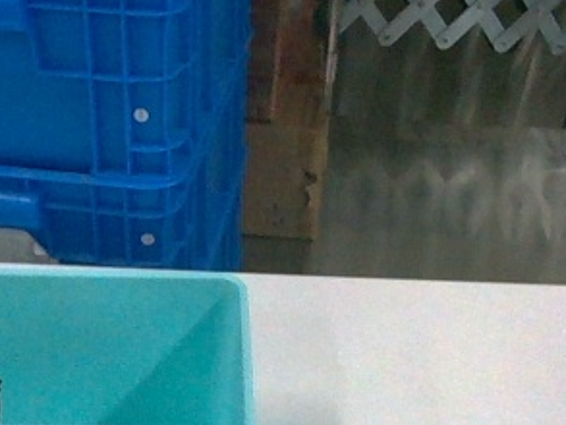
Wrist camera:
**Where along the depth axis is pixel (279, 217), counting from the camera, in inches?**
About 42.9 inches.

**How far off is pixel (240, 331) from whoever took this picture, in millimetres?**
About 361 millimetres.

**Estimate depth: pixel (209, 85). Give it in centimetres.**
About 67.1 centimetres.

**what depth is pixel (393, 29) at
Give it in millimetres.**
About 1446 millimetres.

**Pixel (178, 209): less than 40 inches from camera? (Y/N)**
Y.

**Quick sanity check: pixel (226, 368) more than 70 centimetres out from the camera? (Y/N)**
N.

